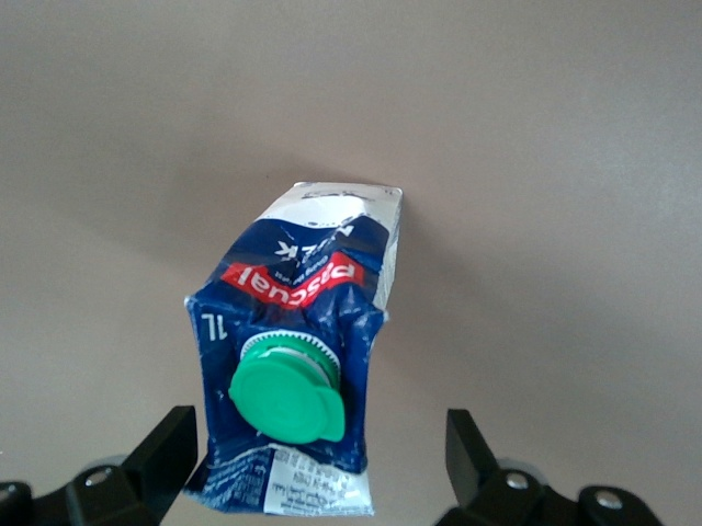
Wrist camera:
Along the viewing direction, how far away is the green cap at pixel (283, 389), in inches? 4.6 inches.
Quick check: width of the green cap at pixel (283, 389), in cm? 3.1 centimeters.
